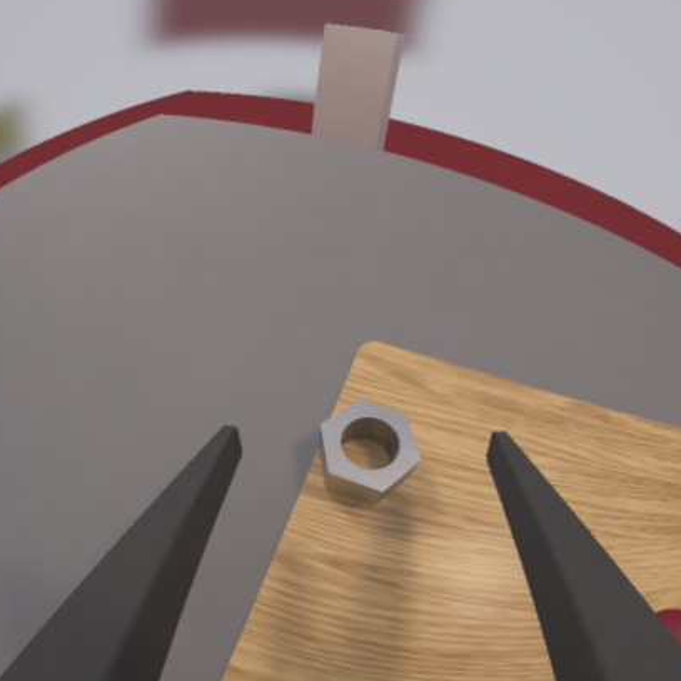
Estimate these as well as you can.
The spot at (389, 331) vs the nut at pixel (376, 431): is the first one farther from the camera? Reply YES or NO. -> YES
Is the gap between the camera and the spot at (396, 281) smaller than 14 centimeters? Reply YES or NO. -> NO
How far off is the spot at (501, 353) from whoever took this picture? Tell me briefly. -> Somewhere near 22.3 centimeters.
